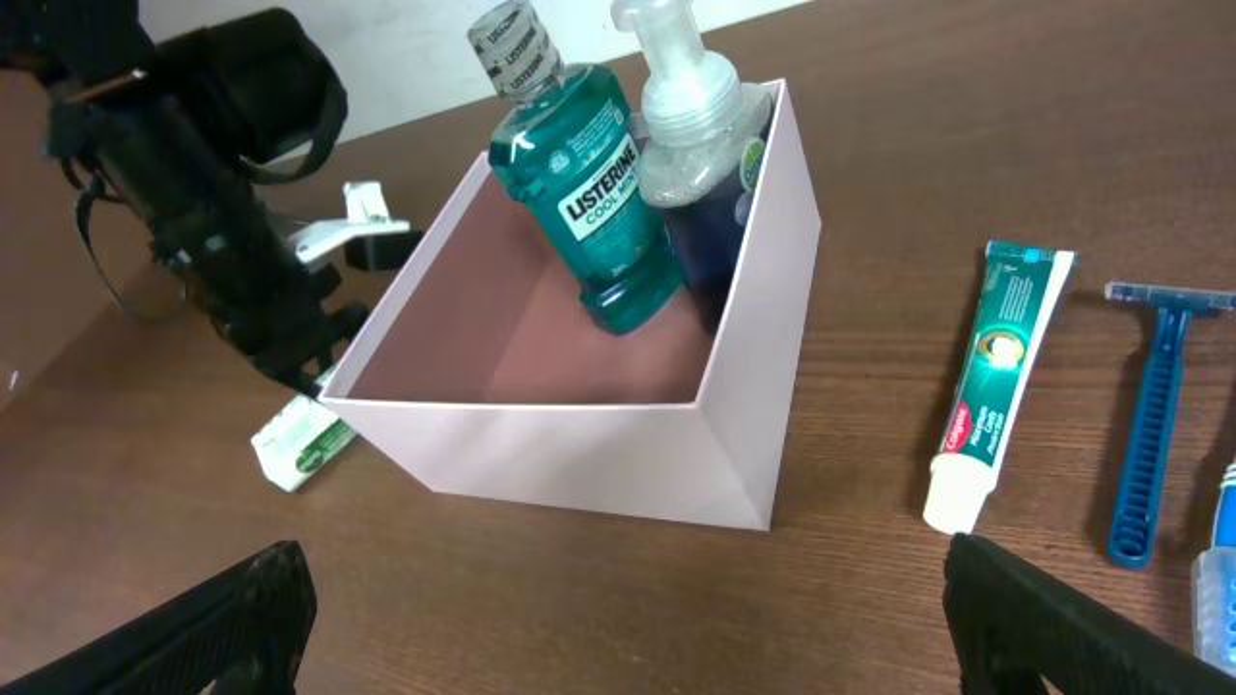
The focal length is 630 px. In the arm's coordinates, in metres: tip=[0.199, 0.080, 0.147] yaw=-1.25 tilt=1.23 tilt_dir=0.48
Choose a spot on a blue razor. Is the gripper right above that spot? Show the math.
Blue razor: at (1179, 302)
Where the gripper would land: below the picture
Offset right in the picture ~ 0.168 m
Offset up in the picture ~ 0.134 m
Picture right, in the arm's axes = (cos(yaw), sin(yaw)) = (cos(-1.25), sin(-1.25)) = (0.315, -0.949)
Picture up, in the arm's axes = (-sin(yaw), cos(yaw)) = (0.949, 0.315)
Move = offset right * picture right + offset up * picture up = 0.168 * (0.315, -0.949) + 0.134 * (0.949, 0.315) = (0.180, -0.117) m
New position = tip + move = (0.199, 0.080) + (0.180, -0.117) = (0.379, -0.037) m
Distance to move = sqrt(0.180**2 + (-0.117)**2) = 0.215 m
Lined up (within 0.02 m)? 0.215 >= 0.02, so no
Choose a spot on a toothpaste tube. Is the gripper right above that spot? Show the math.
Toothpaste tube: at (1028, 271)
Where the gripper would land: below the picture
Offset right in the picture ~ 0.133 m
Offset up in the picture ~ 0.173 m
Picture right, in the arm's axes = (cos(yaw), sin(yaw)) = (cos(-1.25), sin(-1.25)) = (0.315, -0.949)
Picture up, in the arm's axes = (-sin(yaw), cos(yaw)) = (0.949, 0.315)
Move = offset right * picture right + offset up * picture up = 0.133 * (0.315, -0.949) + 0.173 * (0.949, 0.315) = (0.206, -0.072) m
New position = tip + move = (0.199, 0.080) + (0.206, -0.072) = (0.405, 0.008) m
Distance to move = sqrt(0.206**2 + (-0.072)**2) = 0.218 m
Lined up (within 0.02 m)? 0.218 >= 0.02, so no
